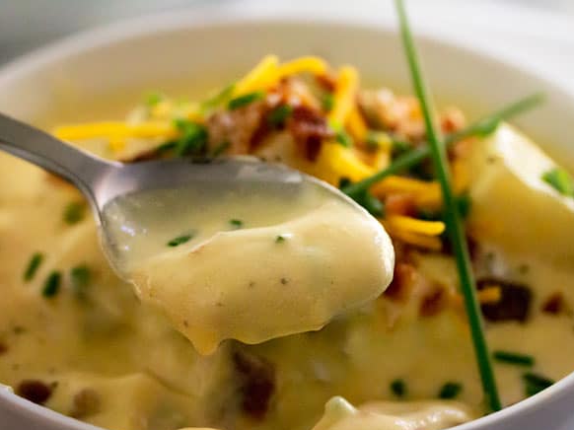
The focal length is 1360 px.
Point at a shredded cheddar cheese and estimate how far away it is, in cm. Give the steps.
Position in the image: (117, 130)
Edge pixels: (53, 132), (176, 128)
Size in pixels = √((176 − 53)² + (132 − 128)²) = 123 px
True size ≈ 2.6 cm
Distance = focal length × true size ÷ size in pixels = 1360 × 2.6 ÷ 123 = 28.7 cm
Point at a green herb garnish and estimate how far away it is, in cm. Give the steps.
Position in the image: (449, 139)
Edge pixels: (344, 192), (541, 96)
Size in pixels = √((541 − 344)² + (192 − 96)²) = 219 px
True size ≈ 4.6 cm
Distance = focal length × true size ÷ size in pixels = 1360 × 4.6 ÷ 219 = 28.6 cm
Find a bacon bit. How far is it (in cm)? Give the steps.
Position in the image: (254, 383)
Edge pixels: (250, 354), (260, 418)
Size in pixels = √((260 − 250)² + (418 − 354)²) = 65 px
True size ≈ 1.2 cm
Distance = focal length × true size ÷ size in pixels = 1360 × 1.2 ÷ 65 = 25.1 cm
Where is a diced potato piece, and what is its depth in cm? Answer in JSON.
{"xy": [377, 422], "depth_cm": 23.2}
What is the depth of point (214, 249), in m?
0.230
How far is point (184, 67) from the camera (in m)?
0.353
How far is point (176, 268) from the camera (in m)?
0.231
